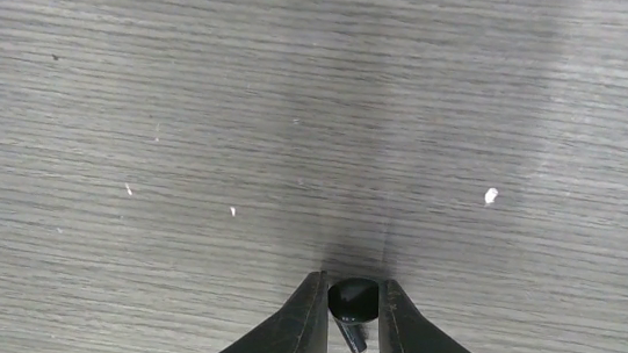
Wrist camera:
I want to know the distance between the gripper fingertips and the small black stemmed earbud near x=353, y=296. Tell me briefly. Close to 3mm.
